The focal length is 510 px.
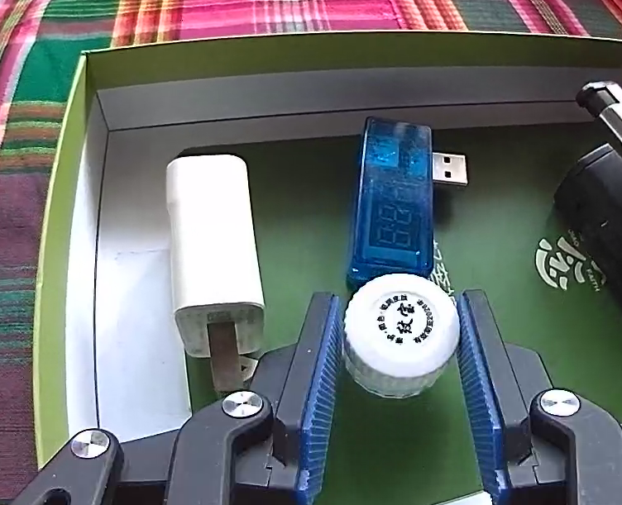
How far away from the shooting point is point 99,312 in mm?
134

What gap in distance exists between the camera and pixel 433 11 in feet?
0.707

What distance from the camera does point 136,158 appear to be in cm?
15.9

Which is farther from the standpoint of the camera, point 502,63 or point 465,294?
point 502,63

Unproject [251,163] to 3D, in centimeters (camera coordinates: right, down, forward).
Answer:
(-2.0, -2.8, 16.1)

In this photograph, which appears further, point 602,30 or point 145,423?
point 602,30

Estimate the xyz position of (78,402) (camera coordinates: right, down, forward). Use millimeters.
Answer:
(-55, 37, 109)

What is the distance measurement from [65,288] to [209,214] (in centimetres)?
4.1

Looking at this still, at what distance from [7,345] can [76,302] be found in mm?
34

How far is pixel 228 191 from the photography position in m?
0.117

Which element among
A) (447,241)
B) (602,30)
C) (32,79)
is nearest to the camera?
(447,241)

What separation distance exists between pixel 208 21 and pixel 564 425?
197 mm

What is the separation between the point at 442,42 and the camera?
153 millimetres

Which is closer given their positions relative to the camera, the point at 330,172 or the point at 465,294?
the point at 465,294

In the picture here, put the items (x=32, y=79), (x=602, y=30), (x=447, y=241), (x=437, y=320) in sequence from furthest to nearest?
(x=602, y=30)
(x=32, y=79)
(x=447, y=241)
(x=437, y=320)

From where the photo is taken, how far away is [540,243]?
6.03 inches

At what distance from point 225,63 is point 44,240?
78mm

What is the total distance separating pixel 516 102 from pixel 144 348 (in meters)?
0.155

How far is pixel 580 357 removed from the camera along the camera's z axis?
135 millimetres

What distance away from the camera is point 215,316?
0.107 meters

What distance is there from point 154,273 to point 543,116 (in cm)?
15.2

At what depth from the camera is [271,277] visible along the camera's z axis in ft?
0.469

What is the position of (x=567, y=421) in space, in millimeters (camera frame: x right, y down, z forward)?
(40, 29, 72)
